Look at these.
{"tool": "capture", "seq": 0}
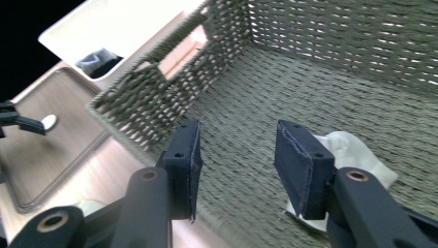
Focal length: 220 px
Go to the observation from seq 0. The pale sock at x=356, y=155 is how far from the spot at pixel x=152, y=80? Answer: It comes to 23.3 centimetres.
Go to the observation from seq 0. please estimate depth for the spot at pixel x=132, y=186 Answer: That's 6.4 centimetres.
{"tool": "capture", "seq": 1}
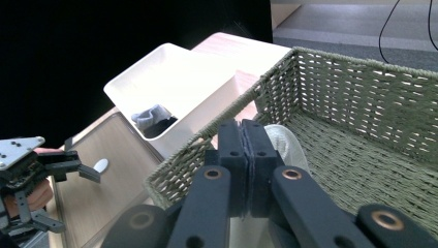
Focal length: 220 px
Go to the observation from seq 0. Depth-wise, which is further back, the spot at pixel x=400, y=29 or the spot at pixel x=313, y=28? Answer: The spot at pixel x=313, y=28 is further away.
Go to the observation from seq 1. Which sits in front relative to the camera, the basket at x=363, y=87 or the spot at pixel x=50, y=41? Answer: The basket at x=363, y=87 is closest.
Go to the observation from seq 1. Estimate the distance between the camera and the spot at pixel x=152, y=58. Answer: 57.5 centimetres.
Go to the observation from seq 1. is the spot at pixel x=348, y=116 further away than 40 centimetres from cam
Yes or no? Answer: no
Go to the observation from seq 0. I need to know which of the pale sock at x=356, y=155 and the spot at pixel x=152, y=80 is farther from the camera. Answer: Looks like the spot at pixel x=152, y=80.
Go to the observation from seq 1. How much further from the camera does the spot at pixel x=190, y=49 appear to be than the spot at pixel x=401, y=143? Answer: I'd say 125.7 centimetres.
